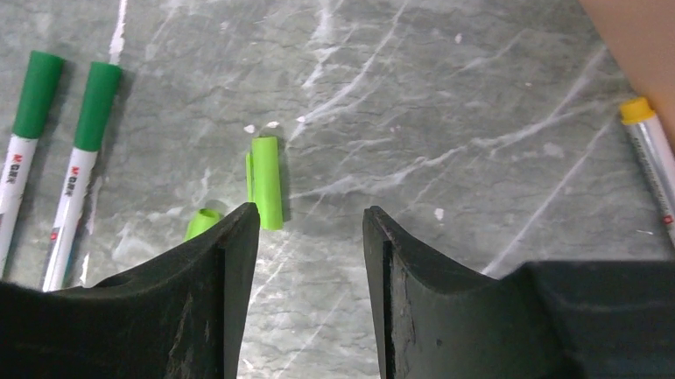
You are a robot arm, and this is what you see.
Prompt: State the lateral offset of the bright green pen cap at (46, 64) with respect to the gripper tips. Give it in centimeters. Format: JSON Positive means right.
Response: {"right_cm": -12.0}

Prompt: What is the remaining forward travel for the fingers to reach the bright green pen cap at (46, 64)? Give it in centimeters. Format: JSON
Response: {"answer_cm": 6.2}

